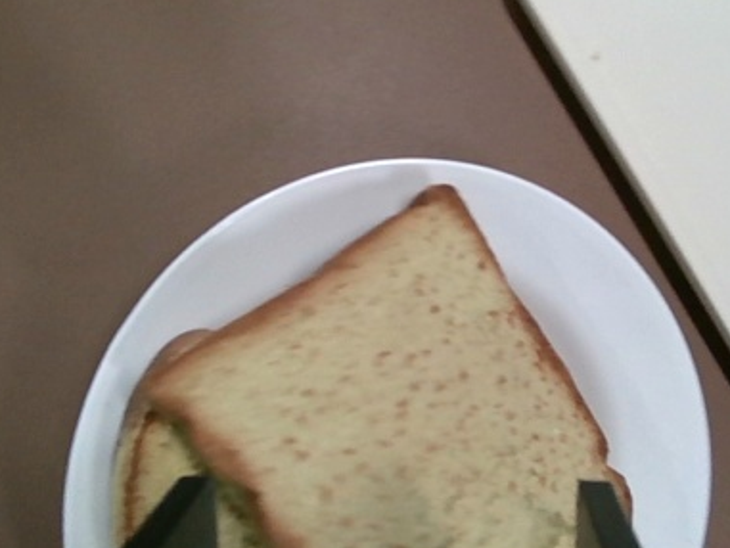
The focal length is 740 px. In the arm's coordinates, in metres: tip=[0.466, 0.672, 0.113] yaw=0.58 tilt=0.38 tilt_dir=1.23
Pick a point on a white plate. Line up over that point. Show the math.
White plate: at (585, 288)
Spot straight below the gripper: (354, 463)
Error right in the picture ≈ 0.095 m
Error up in the picture ≈ 0.052 m
Picture right, in the arm's axes = (cos(yaw), sin(yaw)) = (cos(0.58), sin(0.58)) = (0.836, 0.548)
Picture up, in the arm's axes = (-sin(yaw), cos(yaw)) = (-0.548, 0.836)
Move = error right × picture right + error up × picture up = 0.095 × (0.836, 0.548) + 0.052 × (-0.548, 0.836) = (0.051, 0.096) m
Goal = tip + move = (0.466, 0.672) + (0.051, 0.096) = (0.517, 0.768) m
Length of the move = √(0.051² + 0.096²) = 0.109 m
Lined up before moving (within 0.02 m)? 0.109 ≥ 0.02, so no
